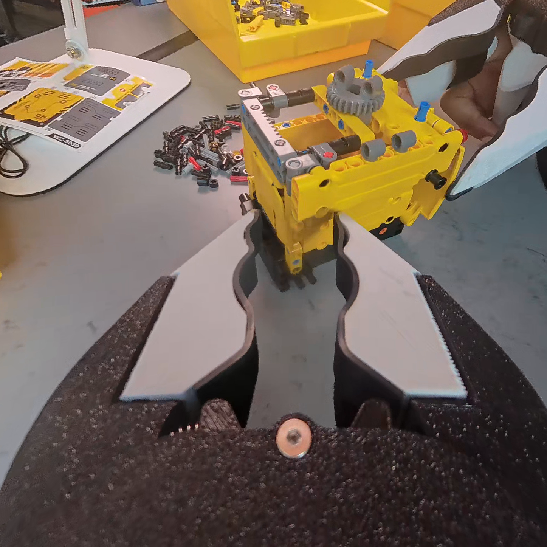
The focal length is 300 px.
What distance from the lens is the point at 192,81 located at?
34.4cm

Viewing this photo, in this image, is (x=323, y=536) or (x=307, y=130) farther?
(x=307, y=130)

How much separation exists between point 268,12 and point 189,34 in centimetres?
12.6

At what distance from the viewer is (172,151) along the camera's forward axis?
0.890ft

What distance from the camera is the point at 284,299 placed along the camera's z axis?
0.200 m

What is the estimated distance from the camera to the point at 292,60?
33.3 cm

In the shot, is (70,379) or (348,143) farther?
(348,143)

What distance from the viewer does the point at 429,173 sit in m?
0.146

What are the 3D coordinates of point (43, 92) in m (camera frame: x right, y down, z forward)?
(-0.221, -0.179, 0.304)

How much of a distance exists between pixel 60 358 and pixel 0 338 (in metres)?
0.039

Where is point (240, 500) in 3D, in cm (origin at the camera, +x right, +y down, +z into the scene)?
(-0.4, 3.3, 4.9)

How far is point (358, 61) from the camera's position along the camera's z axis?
1.209 ft

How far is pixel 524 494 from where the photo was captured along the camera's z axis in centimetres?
4.9

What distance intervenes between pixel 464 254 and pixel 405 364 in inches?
7.31

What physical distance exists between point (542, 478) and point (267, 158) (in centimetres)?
13.9

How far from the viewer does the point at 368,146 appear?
0.120 metres

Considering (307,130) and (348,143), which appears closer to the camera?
(348,143)

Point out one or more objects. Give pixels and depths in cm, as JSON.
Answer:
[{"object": "grey worktop", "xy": [97, 275], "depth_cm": 21.4}, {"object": "grey toothed gear wheel", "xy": [355, 92], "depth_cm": 14.0}, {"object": "boxy yellow plastic building-brick model", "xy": [348, 165], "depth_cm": 12.4}, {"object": "open yellow plastic bin", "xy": [293, 12], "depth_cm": 42.6}]
